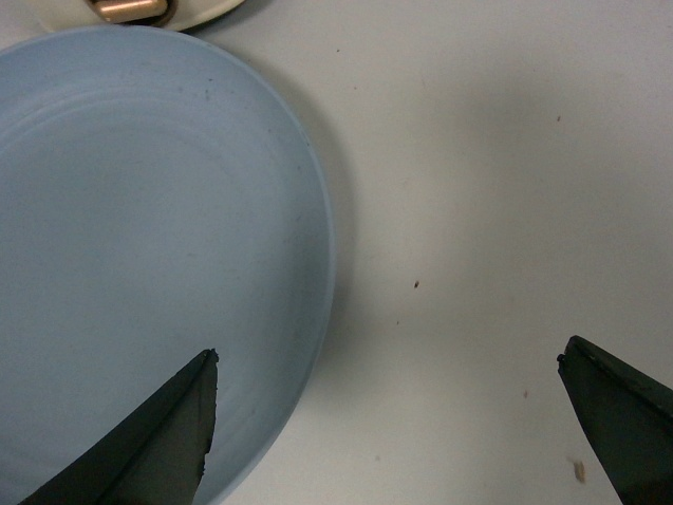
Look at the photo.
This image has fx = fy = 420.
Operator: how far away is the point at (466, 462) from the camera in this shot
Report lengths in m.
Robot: 0.156 m.
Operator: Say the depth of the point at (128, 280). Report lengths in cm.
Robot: 18.4 cm.
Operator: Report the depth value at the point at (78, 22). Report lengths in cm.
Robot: 19.5 cm.
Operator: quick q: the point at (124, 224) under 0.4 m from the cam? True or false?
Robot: True.
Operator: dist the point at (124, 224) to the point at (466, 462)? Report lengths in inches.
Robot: 6.9 in.
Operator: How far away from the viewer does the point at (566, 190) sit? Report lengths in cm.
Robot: 18.0 cm.
